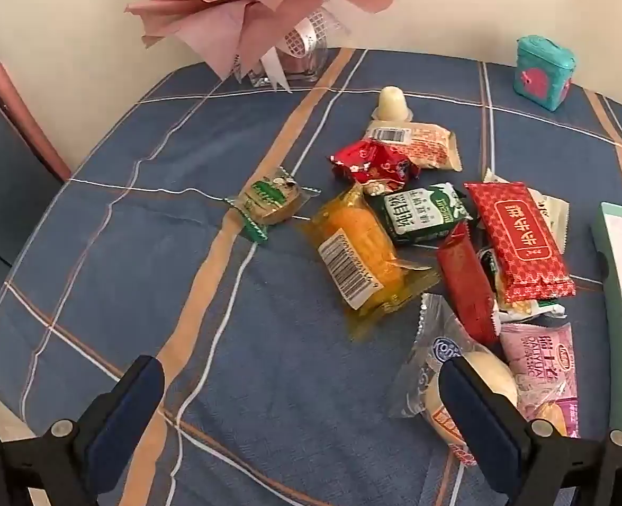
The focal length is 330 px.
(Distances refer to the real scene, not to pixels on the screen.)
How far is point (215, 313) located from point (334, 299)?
98mm

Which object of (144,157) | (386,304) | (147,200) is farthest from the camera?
(144,157)

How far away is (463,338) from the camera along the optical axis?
15.7 cm

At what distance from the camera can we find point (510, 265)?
0.193 meters

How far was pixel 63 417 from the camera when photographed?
0.727ft

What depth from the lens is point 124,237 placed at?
0.332 meters

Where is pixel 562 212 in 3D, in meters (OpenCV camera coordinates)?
(0.232, -0.039, 0.232)

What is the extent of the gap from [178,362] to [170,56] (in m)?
0.701

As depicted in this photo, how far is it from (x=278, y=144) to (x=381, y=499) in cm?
35.7

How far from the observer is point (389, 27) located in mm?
436

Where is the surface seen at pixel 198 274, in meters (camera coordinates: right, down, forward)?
(-0.101, 0.019, 0.282)

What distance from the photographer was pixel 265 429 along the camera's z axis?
0.652 ft

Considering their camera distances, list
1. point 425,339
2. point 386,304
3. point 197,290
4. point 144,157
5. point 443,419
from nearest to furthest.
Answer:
1. point 443,419
2. point 425,339
3. point 386,304
4. point 197,290
5. point 144,157

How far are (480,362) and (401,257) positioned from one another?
11.9 centimetres

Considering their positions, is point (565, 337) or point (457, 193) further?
point (457, 193)

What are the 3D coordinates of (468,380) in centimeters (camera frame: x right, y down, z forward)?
(4.8, 3.7, 8.4)

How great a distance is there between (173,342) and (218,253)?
0.090 m

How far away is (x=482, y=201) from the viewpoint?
23.5 centimetres

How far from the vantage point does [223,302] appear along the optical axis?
26.2cm

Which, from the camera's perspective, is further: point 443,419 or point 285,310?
point 285,310

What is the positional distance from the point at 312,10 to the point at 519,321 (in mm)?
333

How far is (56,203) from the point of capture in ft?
1.400

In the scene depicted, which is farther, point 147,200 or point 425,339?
point 147,200
